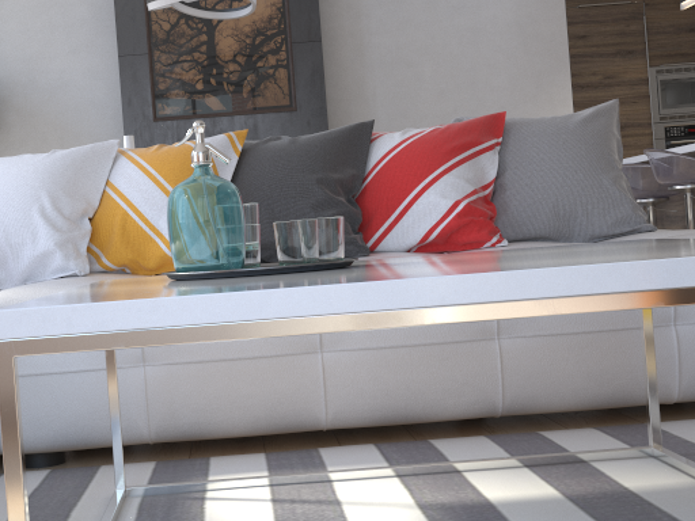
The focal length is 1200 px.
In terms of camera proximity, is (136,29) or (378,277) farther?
(136,29)

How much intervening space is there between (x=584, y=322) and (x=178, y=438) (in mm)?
979

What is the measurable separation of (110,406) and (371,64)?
23.3 ft

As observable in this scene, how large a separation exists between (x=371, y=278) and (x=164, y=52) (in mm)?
7592

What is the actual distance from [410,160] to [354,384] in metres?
0.92

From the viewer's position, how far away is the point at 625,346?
2851 millimetres

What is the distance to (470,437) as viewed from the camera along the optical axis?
282 centimetres

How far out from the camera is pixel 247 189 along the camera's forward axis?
11.3 feet

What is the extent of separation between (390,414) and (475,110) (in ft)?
21.9

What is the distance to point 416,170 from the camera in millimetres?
3467

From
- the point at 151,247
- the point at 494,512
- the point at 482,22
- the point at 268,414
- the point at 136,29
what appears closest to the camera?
the point at 494,512

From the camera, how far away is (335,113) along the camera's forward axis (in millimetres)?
9173

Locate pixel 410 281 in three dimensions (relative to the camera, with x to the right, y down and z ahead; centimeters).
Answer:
(7, 2, 133)

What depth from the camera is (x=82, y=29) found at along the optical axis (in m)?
8.99

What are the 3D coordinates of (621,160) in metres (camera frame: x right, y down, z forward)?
(0.82, -0.30, 3.69)

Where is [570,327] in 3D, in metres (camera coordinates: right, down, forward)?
(0.51, 0.15, 2.84)

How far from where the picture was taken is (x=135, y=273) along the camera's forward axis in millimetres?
3375

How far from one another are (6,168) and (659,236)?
185 centimetres

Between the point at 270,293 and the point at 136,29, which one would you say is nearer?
the point at 270,293

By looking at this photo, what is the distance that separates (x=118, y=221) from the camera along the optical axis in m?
3.37

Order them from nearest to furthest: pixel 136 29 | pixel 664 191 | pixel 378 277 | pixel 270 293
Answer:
pixel 270 293 → pixel 378 277 → pixel 664 191 → pixel 136 29

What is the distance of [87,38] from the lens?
8.99 metres
